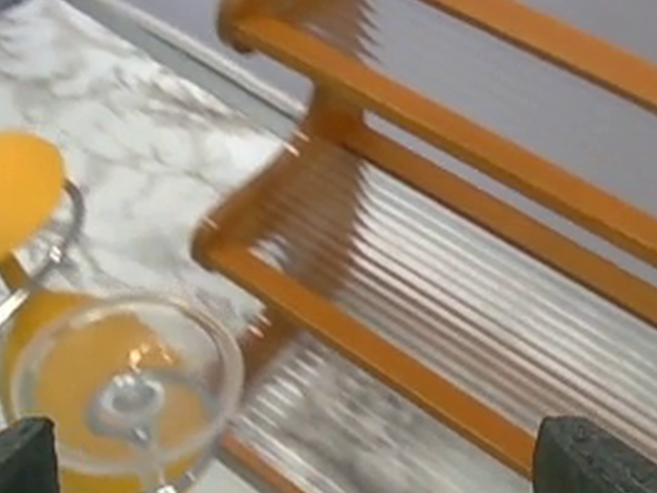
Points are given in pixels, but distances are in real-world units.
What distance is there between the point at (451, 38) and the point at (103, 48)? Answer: about 0.513 m
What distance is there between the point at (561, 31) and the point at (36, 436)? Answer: about 0.401 m
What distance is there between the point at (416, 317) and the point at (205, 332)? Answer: about 0.429 m
